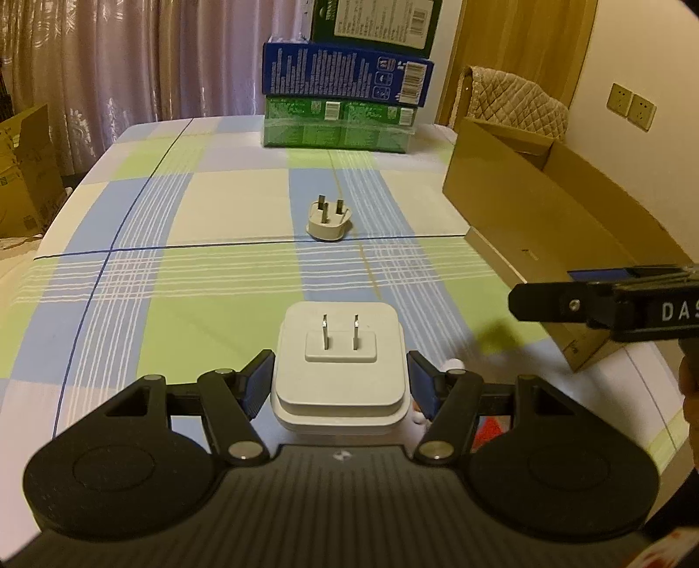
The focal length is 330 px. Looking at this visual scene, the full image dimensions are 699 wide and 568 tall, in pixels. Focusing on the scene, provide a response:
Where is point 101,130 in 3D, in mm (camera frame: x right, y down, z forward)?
(-1181, -719, 1152)

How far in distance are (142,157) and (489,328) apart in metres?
0.580

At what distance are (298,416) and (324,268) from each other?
0.217 m

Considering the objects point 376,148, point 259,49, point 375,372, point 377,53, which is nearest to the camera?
point 375,372

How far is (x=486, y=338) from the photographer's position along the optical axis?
28.6cm

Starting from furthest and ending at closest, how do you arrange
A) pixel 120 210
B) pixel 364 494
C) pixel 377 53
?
1. pixel 377 53
2. pixel 120 210
3. pixel 364 494

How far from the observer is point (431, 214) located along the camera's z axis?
1.423ft

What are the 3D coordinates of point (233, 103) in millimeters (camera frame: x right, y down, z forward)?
(-499, -793, 1280)

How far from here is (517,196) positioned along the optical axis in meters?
0.324

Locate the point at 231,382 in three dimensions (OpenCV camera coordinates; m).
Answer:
(-0.038, 0.035, 0.103)

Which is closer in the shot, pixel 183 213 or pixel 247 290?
pixel 247 290

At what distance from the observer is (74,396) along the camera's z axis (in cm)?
18.2

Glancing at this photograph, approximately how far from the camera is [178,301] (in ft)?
0.892

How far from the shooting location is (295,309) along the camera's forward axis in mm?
152

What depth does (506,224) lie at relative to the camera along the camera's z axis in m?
0.352

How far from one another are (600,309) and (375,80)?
498mm

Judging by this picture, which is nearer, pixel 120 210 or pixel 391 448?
pixel 391 448

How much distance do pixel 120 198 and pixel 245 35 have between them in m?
1.162

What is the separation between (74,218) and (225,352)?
324 mm

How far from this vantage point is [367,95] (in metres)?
0.482

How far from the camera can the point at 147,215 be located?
35.4cm

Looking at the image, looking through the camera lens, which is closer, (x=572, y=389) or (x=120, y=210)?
(x=572, y=389)

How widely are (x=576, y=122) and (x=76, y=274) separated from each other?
127.2 centimetres
